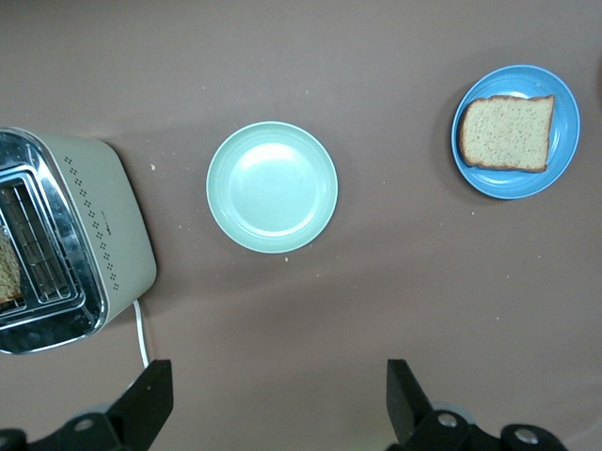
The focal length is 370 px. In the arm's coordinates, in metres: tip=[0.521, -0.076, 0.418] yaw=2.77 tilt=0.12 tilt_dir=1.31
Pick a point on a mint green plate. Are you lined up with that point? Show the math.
Mint green plate: at (272, 187)
Going straight down, the gripper lands at: (294, 215)
Offset right in the picture ≈ -0.033 m
Offset up in the picture ≈ 0.045 m
Picture right, in the arm's axes = (cos(yaw), sin(yaw)) = (cos(2.77), sin(2.77)) = (-0.932, 0.363)
Picture up, in the arm's axes = (-sin(yaw), cos(yaw)) = (-0.363, -0.932)
Move = offset right · picture right + offset up · picture up = -0.033 · (-0.932, 0.363) + 0.045 · (-0.363, -0.932) = (0.014, -0.054) m
New position = tip + move = (0.521, -0.076) + (0.014, -0.054) = (0.535, -0.130) m
Distance to move = √(0.014² + (-0.054)²) = 0.056 m
Lined up (within 0.02 m)? 0.056 ≥ 0.02, so no
